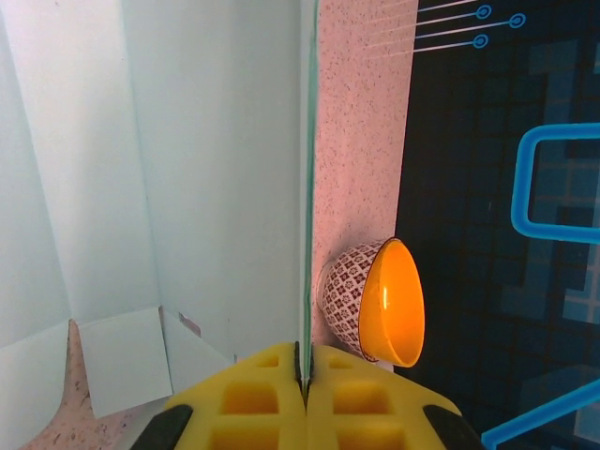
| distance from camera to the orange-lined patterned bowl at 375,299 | 11.4 in. |
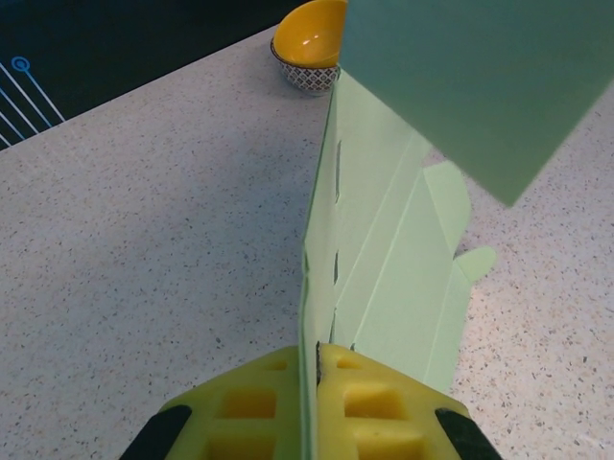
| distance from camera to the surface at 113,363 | 12.7 in. |
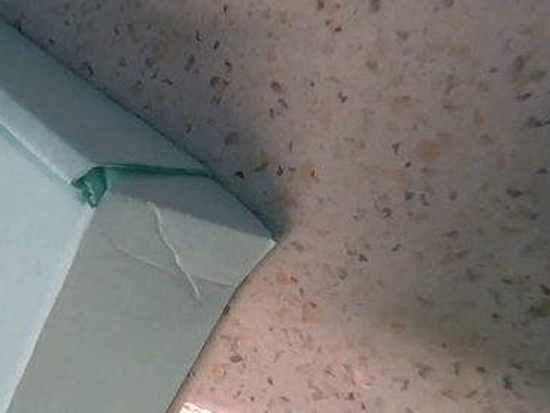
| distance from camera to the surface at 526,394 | 4.3 in. |
